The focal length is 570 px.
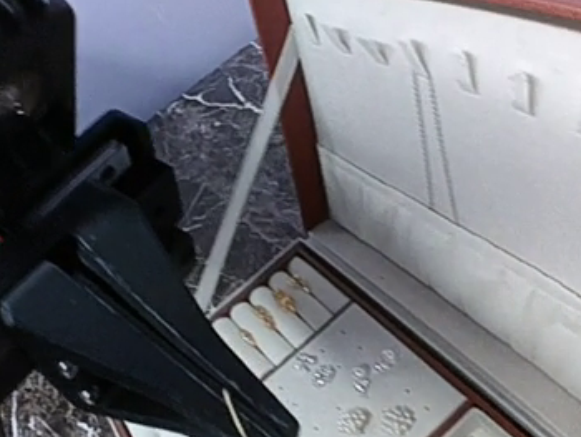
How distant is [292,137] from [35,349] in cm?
22.1

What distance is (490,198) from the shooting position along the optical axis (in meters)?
0.23

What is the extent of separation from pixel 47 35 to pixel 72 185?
0.234 ft

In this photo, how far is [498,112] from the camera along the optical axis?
0.653ft

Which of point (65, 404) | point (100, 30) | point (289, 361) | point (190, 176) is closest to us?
point (289, 361)

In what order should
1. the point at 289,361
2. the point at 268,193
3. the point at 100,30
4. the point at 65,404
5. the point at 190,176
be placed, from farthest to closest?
the point at 100,30, the point at 190,176, the point at 268,193, the point at 65,404, the point at 289,361

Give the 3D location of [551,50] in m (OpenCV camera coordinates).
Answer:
(0.084, -0.053, 0.164)

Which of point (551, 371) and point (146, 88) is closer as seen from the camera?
point (551, 371)

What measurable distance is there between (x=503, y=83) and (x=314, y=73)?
0.425 feet

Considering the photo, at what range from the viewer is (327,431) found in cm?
26.0

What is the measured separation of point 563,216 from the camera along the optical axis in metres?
0.19

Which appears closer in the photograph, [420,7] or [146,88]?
[420,7]

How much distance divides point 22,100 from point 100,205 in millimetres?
53

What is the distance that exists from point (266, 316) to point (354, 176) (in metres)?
0.09

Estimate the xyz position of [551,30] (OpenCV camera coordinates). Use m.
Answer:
(0.083, -0.058, 0.160)

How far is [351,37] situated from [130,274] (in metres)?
0.17

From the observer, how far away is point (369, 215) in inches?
12.49

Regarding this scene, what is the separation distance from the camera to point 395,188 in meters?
0.29

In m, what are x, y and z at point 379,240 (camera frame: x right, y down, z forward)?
(0.050, 0.012, 0.319)

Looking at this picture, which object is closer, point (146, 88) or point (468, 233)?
point (468, 233)

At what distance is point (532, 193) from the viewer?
0.20 metres

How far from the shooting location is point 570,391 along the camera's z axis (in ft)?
0.73

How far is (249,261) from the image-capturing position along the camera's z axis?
45.7 cm
